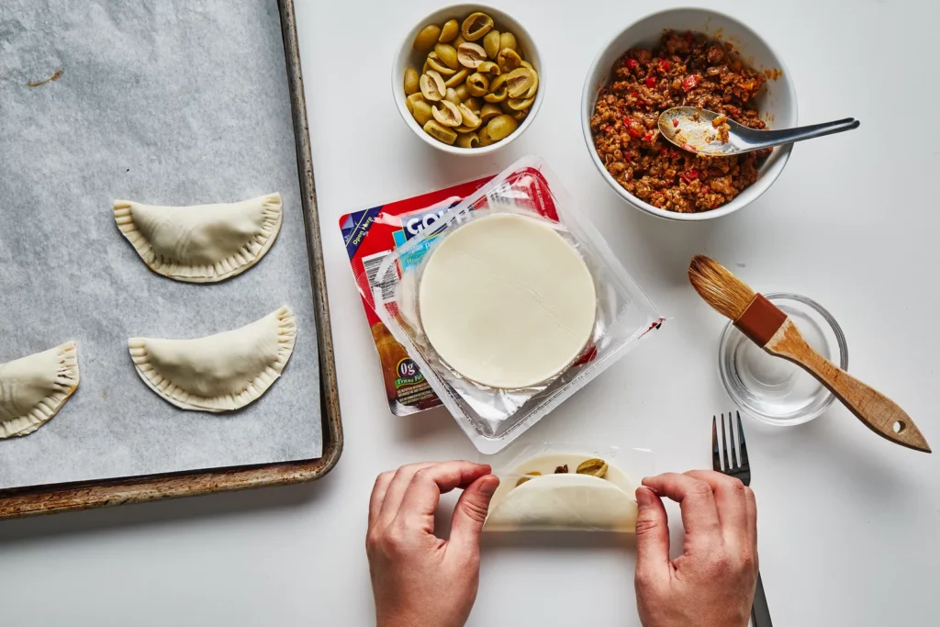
1. Work out how long the metal spoon is.
a) 311mm b) 681mm c) 65mm d) 142mm
d) 142mm
2. Wider than 480mm? I mean the package of dough disc located at [510, 304].
a) No b) Yes
a) No
3. For a two-finger grasp, how wide is the bowl of meat filling located at [684, 80]?
a) 281mm b) 90mm c) 159mm d) 496mm
c) 159mm
4. What does the plastic packaging located at [602, 343] measure across?
a) 189mm b) 46mm c) 73mm d) 118mm
a) 189mm
5. How long does the pastry brush measure from end to end?
a) 406mm b) 1369mm c) 745mm d) 221mm
d) 221mm
